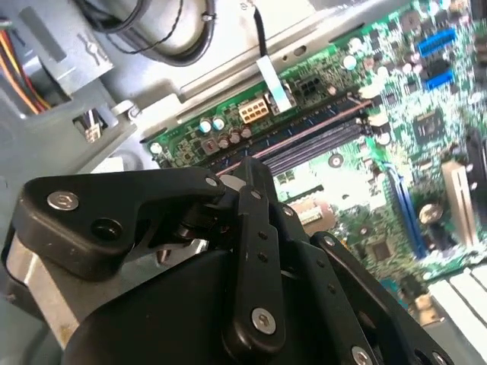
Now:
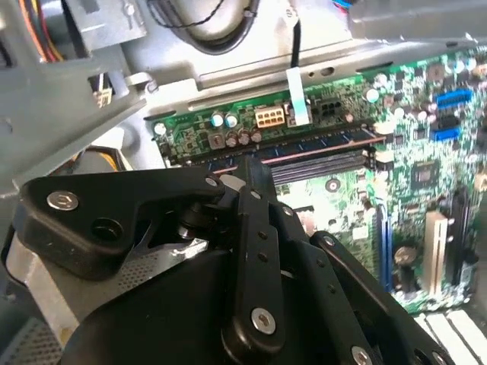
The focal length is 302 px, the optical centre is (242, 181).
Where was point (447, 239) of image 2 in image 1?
[471, 187]
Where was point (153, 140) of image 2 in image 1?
[153, 160]
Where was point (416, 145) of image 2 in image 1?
[411, 99]
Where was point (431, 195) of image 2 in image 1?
[442, 145]
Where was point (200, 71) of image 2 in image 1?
[180, 84]
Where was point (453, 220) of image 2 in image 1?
[471, 166]
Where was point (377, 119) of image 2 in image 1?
[362, 84]
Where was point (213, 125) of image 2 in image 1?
[202, 131]
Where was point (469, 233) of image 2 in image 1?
out of view
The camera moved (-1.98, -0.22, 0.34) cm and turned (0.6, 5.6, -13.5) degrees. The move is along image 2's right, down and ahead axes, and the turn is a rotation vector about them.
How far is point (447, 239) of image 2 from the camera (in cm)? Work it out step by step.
Match in image 1: (471, 187)
Lens distortion: small
Corrected for the turn = (471, 187) rotated by (-0.6, -5.6, 13.5) degrees = (421, 236)
Shift in x = 421 − 447 = -26 px
Pixels from centre = 421 − 242 = 179 px
Depth = (focal length × move right − pixels from centre × move ahead) / shift = (302 × (-1.98) − 179 × 0.34) / (-26) = (-597.96 − 60.86) / (-26) = -658.82 / (-26) = 25.3 cm
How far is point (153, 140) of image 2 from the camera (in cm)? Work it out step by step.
Match in image 1: (153, 160)
Lens distortion: small
Corrected for the turn = (153, 160) rotated by (-0.6, -5.6, 13.5) degrees = (128, 138)
Shift in x = 128 − 153 = -25 px
Pixels from centre = 128 − 242 = -114 px
Depth = (focal length × move right − pixels from centre × move ahead) / shift = (302 × (-1.98) − (-114) × 0.34) / (-25) = (-597.96 − (-38.76)) / (-25) = -559.2 / (-25) = 22.4 cm
